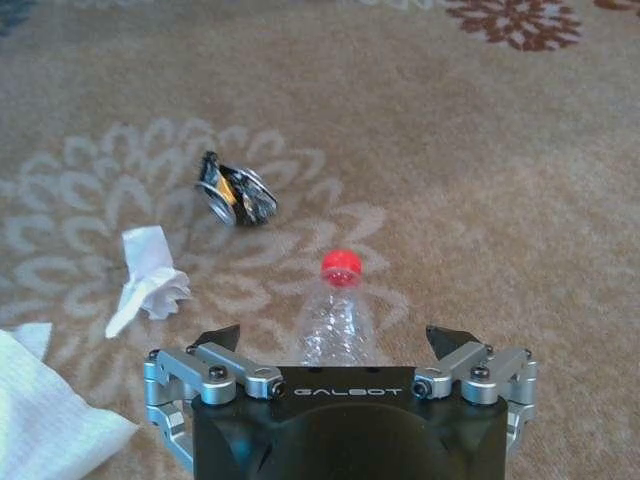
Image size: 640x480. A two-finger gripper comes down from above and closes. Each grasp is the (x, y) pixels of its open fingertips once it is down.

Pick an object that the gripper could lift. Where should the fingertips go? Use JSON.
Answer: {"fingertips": [[192, 203], [273, 191]]}

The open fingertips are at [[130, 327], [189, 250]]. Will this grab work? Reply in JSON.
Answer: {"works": false, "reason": "finger_hits_object"}

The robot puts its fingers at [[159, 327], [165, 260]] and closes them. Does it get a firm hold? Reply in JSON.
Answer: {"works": false, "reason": "finger_hits_object"}

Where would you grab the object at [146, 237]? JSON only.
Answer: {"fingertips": [[112, 313], [191, 260]]}

